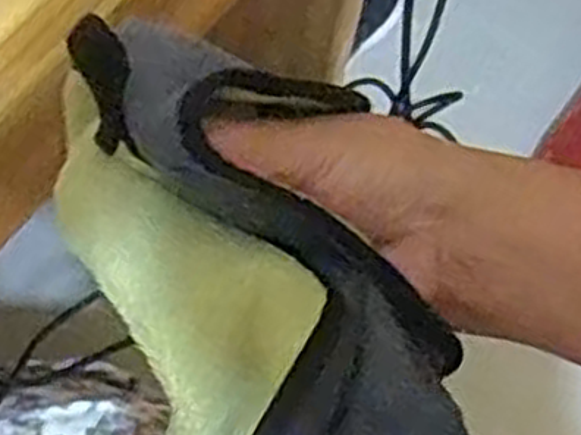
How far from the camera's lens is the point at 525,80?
57.21 inches

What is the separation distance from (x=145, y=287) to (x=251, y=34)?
733 millimetres

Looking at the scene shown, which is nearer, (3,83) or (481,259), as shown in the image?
(481,259)

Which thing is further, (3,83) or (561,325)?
(3,83)

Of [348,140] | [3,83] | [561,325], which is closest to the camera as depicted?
[348,140]

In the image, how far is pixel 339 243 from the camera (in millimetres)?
311

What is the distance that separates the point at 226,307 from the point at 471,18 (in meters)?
1.200

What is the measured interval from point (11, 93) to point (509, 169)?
223mm

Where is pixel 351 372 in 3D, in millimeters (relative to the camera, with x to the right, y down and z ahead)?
(18, 46, 318)

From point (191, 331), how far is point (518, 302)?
13.1cm

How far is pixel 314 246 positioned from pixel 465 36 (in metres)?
1.179

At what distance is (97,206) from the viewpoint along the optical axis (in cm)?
31.1

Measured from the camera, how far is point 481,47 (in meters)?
1.442

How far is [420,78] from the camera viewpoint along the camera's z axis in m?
1.453

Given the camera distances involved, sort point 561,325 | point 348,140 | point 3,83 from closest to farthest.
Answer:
point 348,140
point 561,325
point 3,83

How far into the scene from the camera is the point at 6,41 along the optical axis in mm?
460

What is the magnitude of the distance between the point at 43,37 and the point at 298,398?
22.6 centimetres

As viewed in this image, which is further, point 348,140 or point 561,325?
point 561,325

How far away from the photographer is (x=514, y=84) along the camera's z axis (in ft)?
4.772

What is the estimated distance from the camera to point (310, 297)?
0.997 feet

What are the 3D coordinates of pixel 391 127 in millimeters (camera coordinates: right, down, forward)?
(33, -30, 347)

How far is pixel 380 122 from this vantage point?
344 millimetres

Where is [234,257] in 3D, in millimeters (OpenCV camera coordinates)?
(-17, 12, 303)
